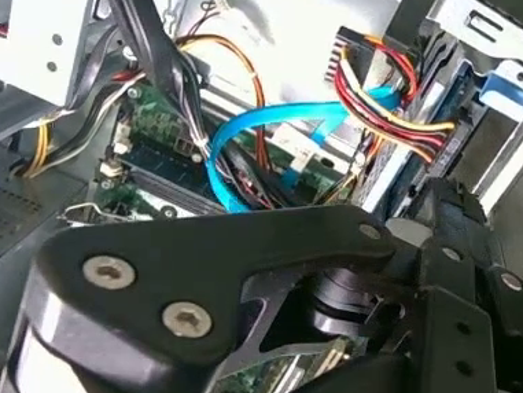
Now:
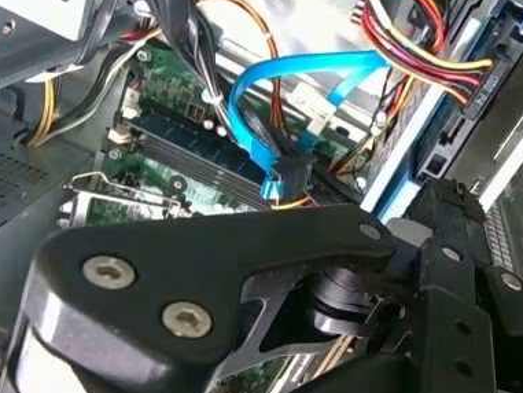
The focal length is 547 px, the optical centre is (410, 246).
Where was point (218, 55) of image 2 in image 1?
[207, 92]
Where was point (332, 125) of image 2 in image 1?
[318, 157]
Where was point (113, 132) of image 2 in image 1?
[104, 166]
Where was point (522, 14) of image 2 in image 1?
[482, 80]
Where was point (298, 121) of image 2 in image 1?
[284, 153]
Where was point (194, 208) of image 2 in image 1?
hidden
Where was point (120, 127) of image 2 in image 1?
[111, 161]
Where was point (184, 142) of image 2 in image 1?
[173, 176]
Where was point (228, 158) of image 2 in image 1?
hidden
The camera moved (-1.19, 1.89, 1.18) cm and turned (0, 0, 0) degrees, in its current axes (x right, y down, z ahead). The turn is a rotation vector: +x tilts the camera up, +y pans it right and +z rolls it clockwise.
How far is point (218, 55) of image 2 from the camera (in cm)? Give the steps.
In image 1: (207, 92)
Lens distortion: small
Corrected for the turn = (207, 92) rotated by (0, 0, 0) degrees = (207, 92)
Shift in y = 92 - 55 = 37 px
Pixels from centre = 92 - 246 = -154 px
Depth = (focal length · move down - pixels from centre · move ahead) / shift = (547 · 1.89 - (-154) · 1.18) / 37 = (1033.83 - (-181.72)) / 37 = 1215.55 / 37 = 32.9 cm
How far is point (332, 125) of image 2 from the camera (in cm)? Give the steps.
In image 1: (318, 157)
Lens distortion: small
Corrected for the turn = (318, 157) rotated by (0, 0, 0) degrees = (318, 157)
Shift in y = 157 - 125 = 32 px
Pixels from centre = 157 - 246 = -89 px
Depth = (focal length · move down - pixels from centre · move ahead) / shift = (547 · 1.89 - (-89) · 1.18) / 32 = (1033.83 - (-105.02)) / 32 = 1138.85 / 32 = 35.6 cm
